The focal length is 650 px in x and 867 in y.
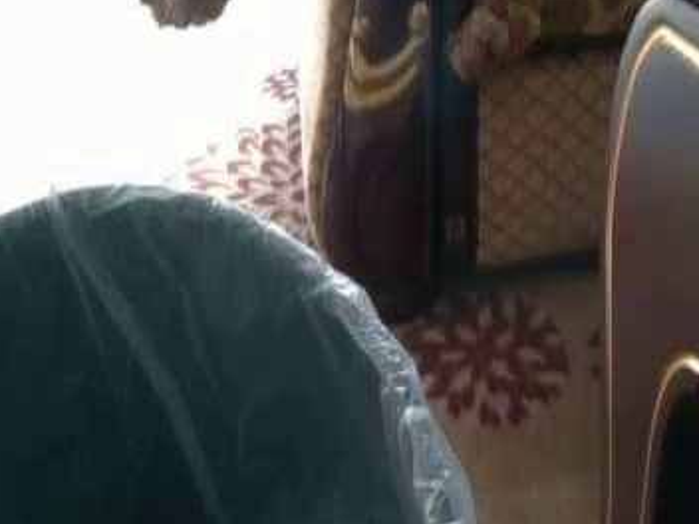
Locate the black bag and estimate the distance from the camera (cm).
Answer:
(40, 481), 25.7 cm

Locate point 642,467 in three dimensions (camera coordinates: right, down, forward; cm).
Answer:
(15.7, 8.2, 32.9)

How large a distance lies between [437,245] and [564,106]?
198 mm

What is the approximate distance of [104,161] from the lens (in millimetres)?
1322

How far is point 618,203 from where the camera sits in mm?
340

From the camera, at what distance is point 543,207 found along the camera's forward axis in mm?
827

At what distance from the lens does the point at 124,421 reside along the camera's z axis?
0.260 m

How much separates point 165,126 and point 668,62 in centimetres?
123.6

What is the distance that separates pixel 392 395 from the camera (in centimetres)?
19.6

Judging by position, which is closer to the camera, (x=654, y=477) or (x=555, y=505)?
(x=654, y=477)

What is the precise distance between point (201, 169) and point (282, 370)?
105.1 cm

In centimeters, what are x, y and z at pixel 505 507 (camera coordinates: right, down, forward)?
(15.9, 18.7, 63.5)

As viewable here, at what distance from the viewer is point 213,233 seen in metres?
0.239

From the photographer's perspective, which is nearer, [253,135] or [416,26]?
[416,26]

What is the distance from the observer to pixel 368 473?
226 mm

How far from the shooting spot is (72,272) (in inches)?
9.74

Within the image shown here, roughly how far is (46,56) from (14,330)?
171.8 cm

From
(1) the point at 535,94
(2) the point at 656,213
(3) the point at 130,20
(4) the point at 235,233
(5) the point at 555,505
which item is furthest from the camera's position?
(3) the point at 130,20
